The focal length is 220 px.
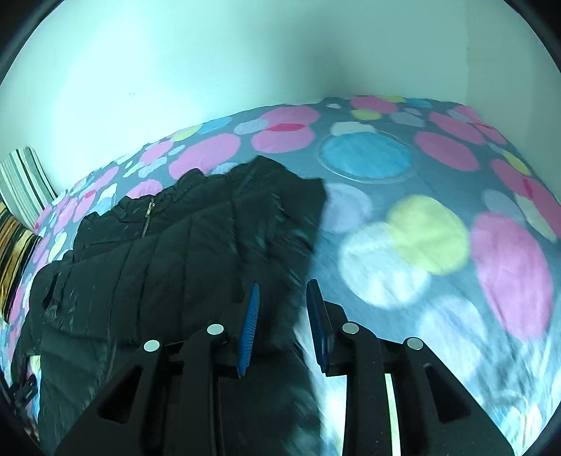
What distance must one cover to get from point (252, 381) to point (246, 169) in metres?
0.23

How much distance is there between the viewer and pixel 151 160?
0.45 meters

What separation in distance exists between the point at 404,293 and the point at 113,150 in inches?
35.97

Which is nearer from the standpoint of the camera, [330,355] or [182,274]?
[330,355]

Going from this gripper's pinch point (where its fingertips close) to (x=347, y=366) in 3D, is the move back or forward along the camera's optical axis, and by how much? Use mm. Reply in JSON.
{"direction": "back", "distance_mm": 71}

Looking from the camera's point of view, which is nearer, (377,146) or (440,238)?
(440,238)

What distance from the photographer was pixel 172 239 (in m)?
0.20

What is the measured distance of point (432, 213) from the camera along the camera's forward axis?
20.4 cm

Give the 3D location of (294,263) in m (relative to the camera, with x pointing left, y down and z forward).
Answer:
(-0.008, 0.022, 0.165)

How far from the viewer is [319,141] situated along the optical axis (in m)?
0.34

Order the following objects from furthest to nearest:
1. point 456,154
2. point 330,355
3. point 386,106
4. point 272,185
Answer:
point 386,106
point 456,154
point 272,185
point 330,355

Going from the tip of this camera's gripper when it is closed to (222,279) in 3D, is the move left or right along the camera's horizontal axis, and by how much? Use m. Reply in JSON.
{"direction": "left", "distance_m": 0.049}

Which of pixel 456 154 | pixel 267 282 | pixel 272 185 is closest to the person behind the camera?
pixel 267 282

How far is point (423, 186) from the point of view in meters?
0.23

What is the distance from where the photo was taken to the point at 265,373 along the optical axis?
120mm

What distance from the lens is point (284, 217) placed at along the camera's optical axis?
0.19 m

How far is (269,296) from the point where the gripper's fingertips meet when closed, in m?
0.02

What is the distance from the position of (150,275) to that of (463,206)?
36.5 cm

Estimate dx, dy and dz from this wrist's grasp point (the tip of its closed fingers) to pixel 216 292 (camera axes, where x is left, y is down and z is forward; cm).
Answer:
(5.2, 0.7, 2.4)

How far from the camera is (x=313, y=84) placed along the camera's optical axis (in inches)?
18.85

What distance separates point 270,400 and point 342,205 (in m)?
0.20

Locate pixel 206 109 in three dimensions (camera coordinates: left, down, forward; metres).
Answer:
(0.223, -0.364, 0.519)

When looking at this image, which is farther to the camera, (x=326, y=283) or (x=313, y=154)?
(x=313, y=154)

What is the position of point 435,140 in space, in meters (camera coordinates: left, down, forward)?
(-0.289, -0.179, 0.305)

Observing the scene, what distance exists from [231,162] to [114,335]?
0.31m

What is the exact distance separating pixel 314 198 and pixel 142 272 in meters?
0.19

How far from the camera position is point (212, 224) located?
7.96 inches
